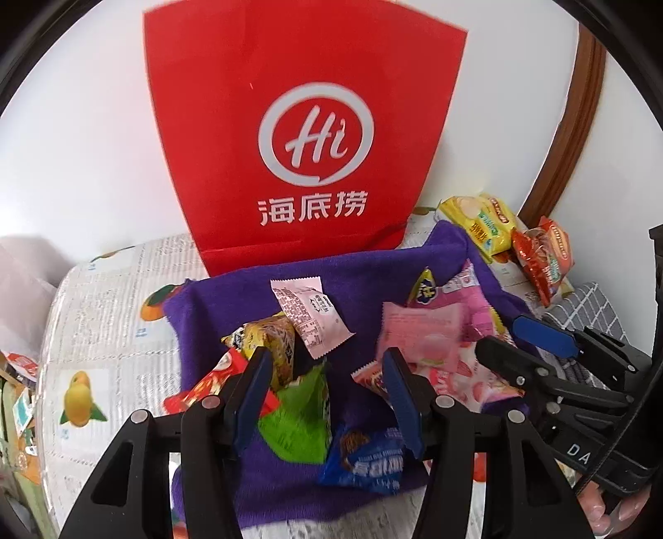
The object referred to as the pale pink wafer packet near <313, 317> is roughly 7.5 cm long.
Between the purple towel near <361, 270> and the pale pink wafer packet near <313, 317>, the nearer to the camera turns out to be the pale pink wafer packet.
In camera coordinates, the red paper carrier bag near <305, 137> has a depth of 15.6 cm.
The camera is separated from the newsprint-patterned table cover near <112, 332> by 20.8 cm.
